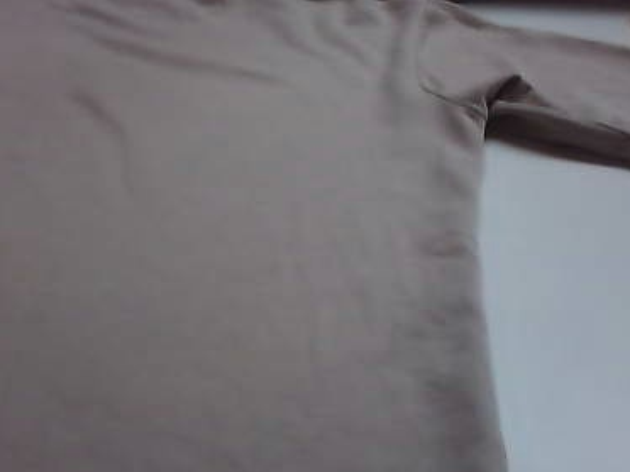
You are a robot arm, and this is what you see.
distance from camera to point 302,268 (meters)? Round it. Looks like 0.36 m.
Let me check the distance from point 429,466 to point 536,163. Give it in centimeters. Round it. I get 25 cm.
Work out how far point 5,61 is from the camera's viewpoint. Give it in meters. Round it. Depth: 0.55 m.
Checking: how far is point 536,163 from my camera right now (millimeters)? The camera is 456 mm from point 536,163.
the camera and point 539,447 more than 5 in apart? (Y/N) Y.
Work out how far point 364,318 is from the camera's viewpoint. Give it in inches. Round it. Maybe 13 in.
